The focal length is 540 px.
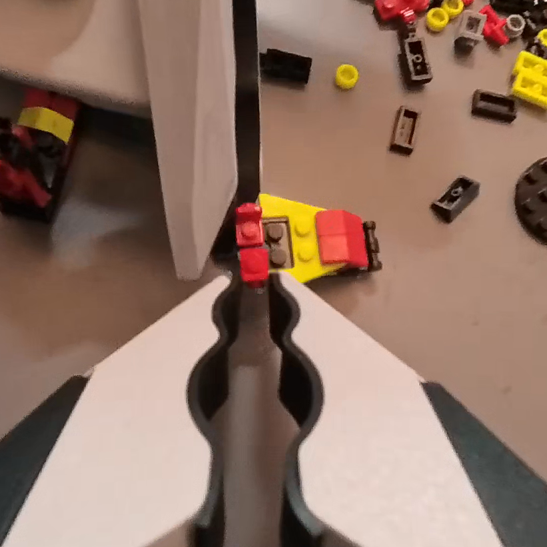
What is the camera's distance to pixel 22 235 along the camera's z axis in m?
0.168

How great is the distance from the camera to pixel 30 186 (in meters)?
0.151

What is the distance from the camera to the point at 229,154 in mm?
129

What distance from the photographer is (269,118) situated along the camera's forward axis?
19.1 cm

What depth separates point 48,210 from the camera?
0.167 meters

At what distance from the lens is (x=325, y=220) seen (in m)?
0.164

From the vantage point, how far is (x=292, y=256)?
0.528ft
